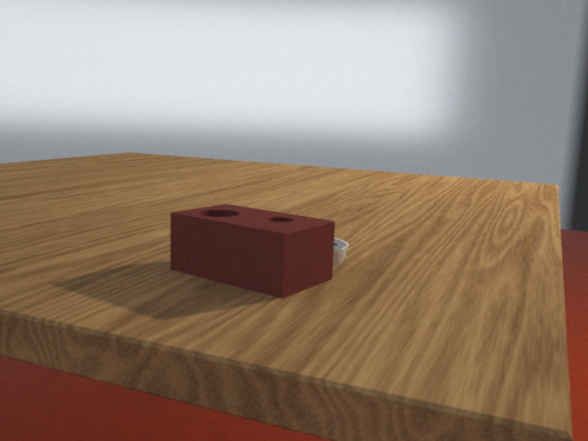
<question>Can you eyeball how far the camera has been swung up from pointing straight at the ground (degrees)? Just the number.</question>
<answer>79</answer>
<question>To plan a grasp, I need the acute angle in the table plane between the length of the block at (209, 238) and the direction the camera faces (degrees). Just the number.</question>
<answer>55</answer>
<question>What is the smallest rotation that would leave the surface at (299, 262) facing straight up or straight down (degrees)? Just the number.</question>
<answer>90</answer>
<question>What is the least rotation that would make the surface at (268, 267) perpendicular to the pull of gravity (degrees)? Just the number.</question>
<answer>90</answer>
